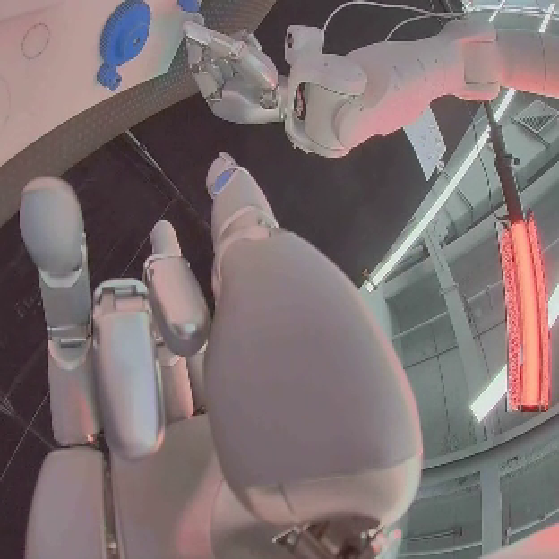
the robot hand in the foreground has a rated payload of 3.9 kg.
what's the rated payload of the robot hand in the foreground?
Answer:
3.9 kg
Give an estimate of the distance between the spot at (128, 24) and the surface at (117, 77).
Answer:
5.2 cm.
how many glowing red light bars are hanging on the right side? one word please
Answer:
one
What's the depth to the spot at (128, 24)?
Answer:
13.7 cm.
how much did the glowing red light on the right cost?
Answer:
can't tell from the photo
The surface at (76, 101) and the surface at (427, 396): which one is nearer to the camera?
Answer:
The surface at (76, 101).
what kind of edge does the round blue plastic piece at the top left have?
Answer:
it has a ridged, toothed-looking edge.
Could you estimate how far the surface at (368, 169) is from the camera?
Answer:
106.3 cm.
